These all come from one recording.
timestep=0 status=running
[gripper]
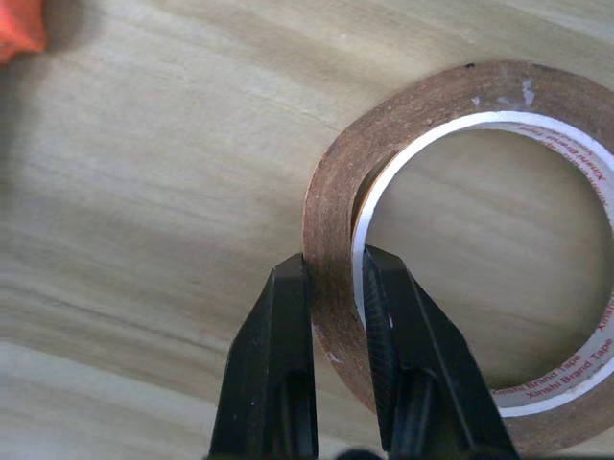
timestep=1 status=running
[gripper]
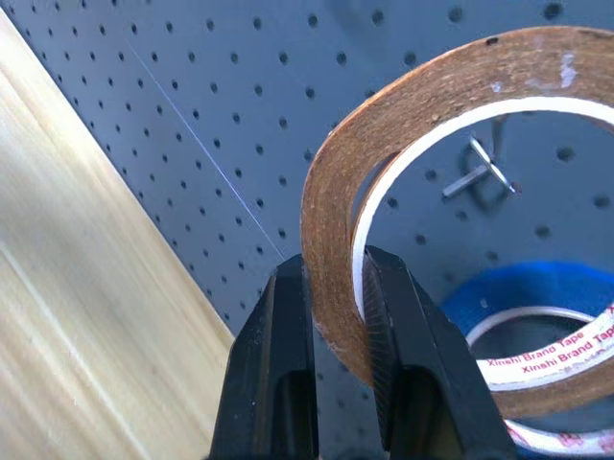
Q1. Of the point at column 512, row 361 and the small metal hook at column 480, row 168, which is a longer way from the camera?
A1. The small metal hook at column 480, row 168

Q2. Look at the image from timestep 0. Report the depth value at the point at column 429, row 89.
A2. 0.105 m

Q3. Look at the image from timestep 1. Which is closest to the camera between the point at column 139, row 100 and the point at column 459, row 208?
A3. The point at column 459, row 208

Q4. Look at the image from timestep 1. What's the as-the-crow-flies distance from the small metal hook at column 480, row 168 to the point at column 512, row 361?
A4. 0.088 m

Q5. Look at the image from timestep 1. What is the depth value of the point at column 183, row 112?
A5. 0.244 m

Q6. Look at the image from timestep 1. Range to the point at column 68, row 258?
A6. 0.262 m

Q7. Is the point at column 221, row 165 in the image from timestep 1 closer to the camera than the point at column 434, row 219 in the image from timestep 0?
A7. No

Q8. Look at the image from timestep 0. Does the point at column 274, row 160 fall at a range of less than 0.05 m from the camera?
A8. No

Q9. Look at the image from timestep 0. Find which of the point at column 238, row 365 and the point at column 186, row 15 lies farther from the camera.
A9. The point at column 186, row 15

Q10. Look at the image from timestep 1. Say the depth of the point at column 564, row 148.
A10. 0.146 m

